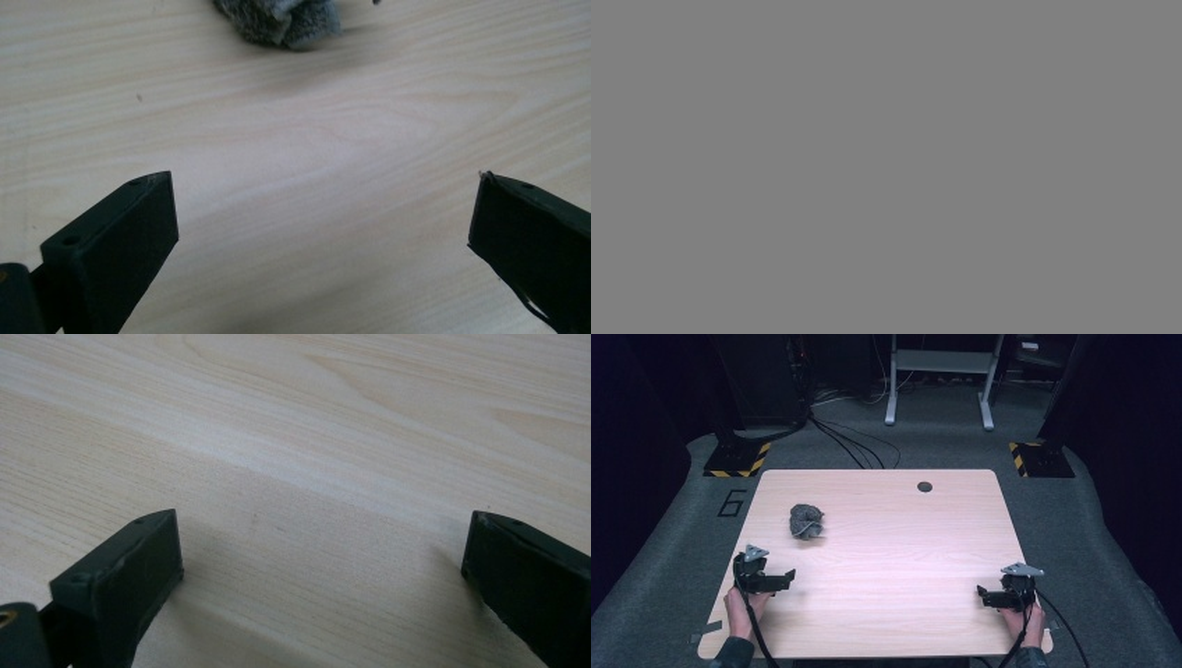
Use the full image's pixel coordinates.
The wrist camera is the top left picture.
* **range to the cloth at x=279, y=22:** 0.168 m
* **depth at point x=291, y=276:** 0.129 m
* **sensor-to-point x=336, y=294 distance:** 0.126 m
